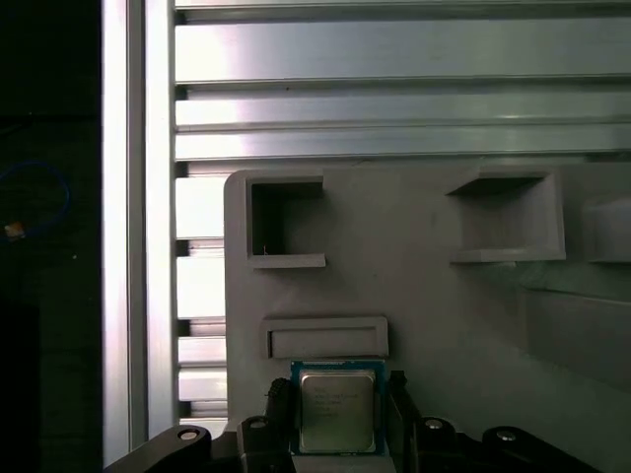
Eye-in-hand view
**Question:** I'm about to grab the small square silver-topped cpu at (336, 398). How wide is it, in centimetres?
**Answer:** Around 2.9 cm, I'd say.

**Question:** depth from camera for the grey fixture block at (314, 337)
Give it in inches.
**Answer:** Somewhere near 7.1 in.

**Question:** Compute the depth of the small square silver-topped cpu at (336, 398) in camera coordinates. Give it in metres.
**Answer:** Depth: 0.152 m.

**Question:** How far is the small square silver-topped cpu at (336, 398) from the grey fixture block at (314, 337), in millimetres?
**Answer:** It's about 34 mm.

